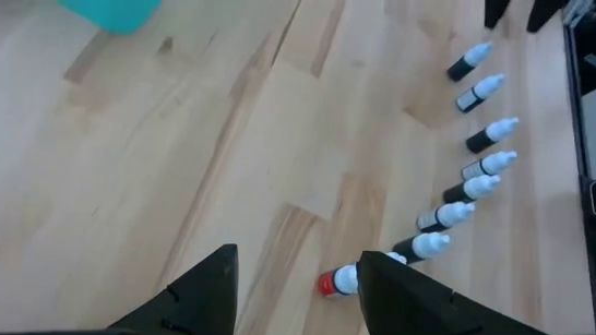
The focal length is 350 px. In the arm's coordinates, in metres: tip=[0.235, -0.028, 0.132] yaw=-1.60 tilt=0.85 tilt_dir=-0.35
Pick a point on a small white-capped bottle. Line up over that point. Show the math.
Small white-capped bottle: at (502, 127)
Going straight down, the gripper lands at: (214, 315)
Error right in the picture ≈ 0.243 m
Error up in the picture ≈ 0.169 m
Picture right, in the arm's axes = (cos(yaw), sin(yaw)) = (cos(-1.60), sin(-1.60)) = (-0.029, -1.000)
Picture up, in the arm's axes = (-sin(yaw), cos(yaw)) = (1.000, -0.029)
Move = error right × picture right + error up × picture up = 0.243 × (-0.029, -1.000) + 0.169 × (1.000, -0.029) = (0.162, -0.248) m
Target = tip + move = (0.235, -0.028) + (0.162, -0.248) = (0.397, -0.276) m
Length of the move = √(0.162² + (-0.248)²) = 0.296 m
Already lined up (within 0.02 m)? 0.296 ≥ 0.02, so no
